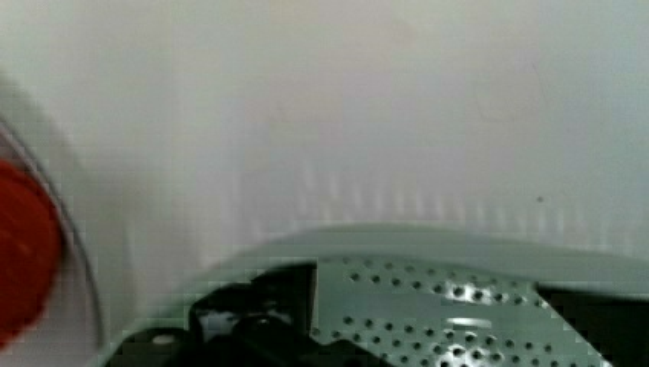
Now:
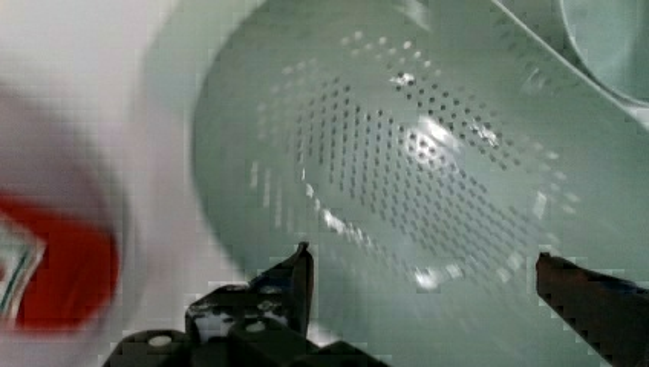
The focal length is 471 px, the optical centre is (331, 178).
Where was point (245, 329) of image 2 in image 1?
on the gripper
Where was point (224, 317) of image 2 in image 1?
on the gripper
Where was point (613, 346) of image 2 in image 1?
on the gripper
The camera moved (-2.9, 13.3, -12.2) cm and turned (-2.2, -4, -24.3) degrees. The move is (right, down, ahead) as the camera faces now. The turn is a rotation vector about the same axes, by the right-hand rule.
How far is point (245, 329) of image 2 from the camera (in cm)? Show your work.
In image 1: it moves with the camera, so can't triangulate
Estimated depth: about 10.2 cm
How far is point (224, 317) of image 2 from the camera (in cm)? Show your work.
In image 1: it moves with the camera, so can't triangulate
Estimated depth: about 10.8 cm
